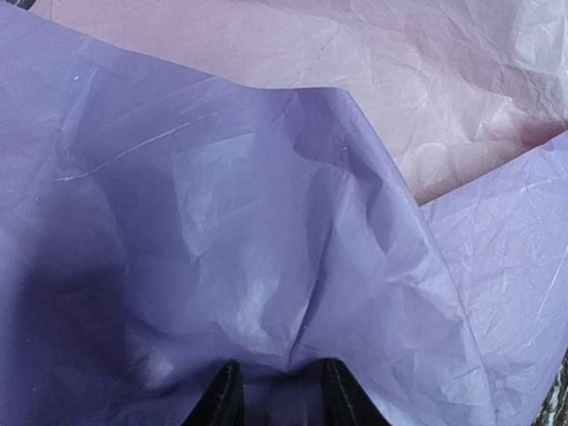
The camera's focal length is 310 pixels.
Quick sanity check: point 360,78 more than 10 inches out from the camera?
Options: No | Yes
=> No
From point 42,199, how far is point 281,341?
Options: 9.8 inches | 4.5 inches | 21.1 inches
=> 4.5 inches
Tell me the distance between the camera and point 325,25.
Options: 5.3 inches | 9.2 inches
=> 5.3 inches
